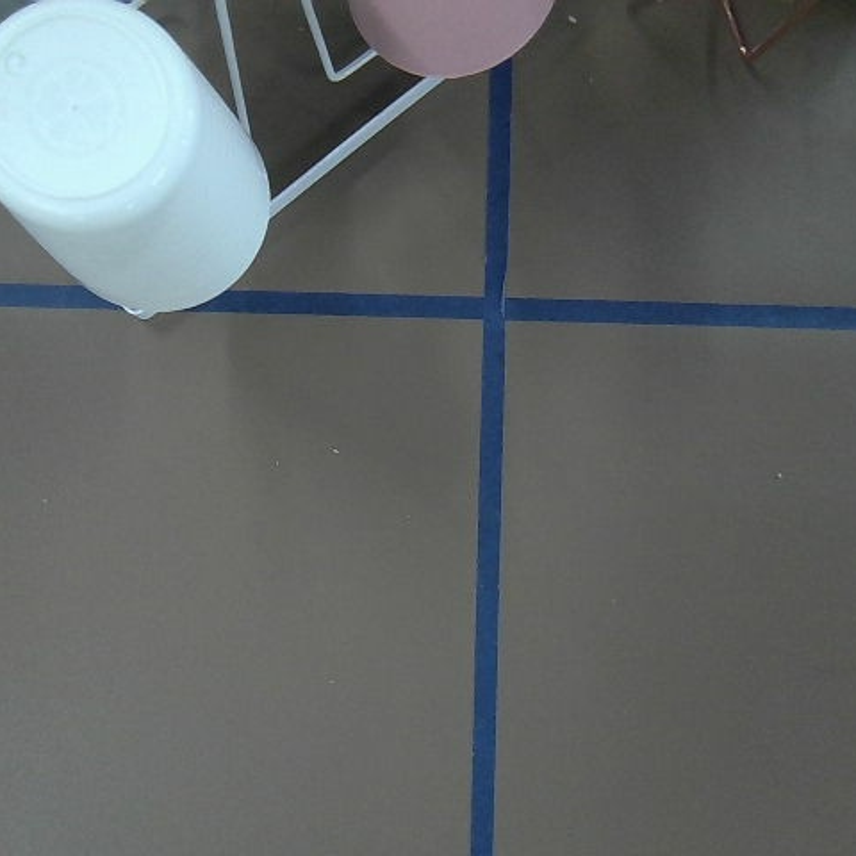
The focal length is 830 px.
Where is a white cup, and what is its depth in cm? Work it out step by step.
Location: (118, 152)
Edges: (29, 234), (203, 75)
Size in pixels = sqrt((203 - 29)^2 + (234 - 75)^2) = 236 px
Physical size ≈ 5.9 cm
Distance from the camera = focal length * physical size / size in pixels = 830 * 5.9 / 236 = 20.8 cm
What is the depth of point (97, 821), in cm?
35.4
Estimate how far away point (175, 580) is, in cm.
35.5
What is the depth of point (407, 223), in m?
0.358
